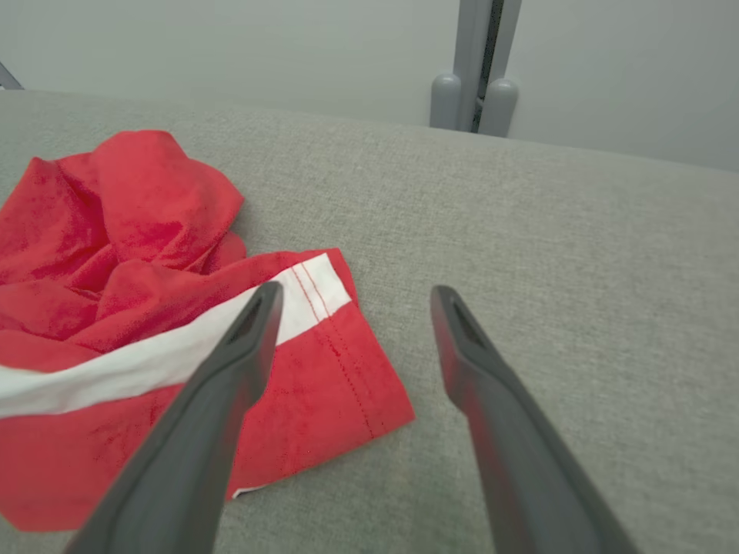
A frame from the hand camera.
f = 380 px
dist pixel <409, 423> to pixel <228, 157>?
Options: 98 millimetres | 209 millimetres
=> 209 millimetres
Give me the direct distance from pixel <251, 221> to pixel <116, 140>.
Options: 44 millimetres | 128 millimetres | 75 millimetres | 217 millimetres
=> 75 millimetres
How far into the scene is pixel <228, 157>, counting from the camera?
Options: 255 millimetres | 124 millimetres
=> 255 millimetres
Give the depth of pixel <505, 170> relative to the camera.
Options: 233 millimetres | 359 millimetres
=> 233 millimetres
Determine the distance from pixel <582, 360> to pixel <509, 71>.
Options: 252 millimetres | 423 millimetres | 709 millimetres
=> 423 millimetres
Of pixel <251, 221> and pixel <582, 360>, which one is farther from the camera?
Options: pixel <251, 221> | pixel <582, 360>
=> pixel <251, 221>
